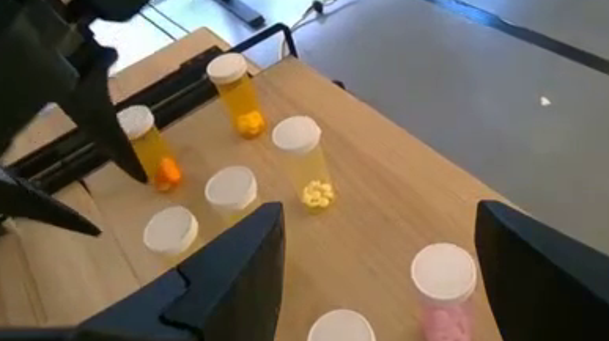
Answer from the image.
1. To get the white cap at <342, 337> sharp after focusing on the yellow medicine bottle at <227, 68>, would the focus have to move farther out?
no
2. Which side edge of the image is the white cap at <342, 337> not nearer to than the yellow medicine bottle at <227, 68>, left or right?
left
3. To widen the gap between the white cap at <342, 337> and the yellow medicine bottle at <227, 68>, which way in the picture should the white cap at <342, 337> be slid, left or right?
right
